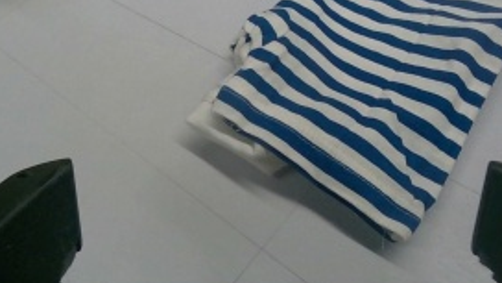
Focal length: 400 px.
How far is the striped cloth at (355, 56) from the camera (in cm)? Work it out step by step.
Physical span ≈ 13.9 cm
Edge pixels: (270, 9), (472, 121)
Span in the image = √((472 - 270)² + (121 - 9)²) = 231 px
Distance = focal length × physical span / span in the image = 400 × 13.9 / 231 = 24.1 cm
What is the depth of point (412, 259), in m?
0.194
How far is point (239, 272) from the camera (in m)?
0.200
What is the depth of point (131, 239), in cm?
21.7
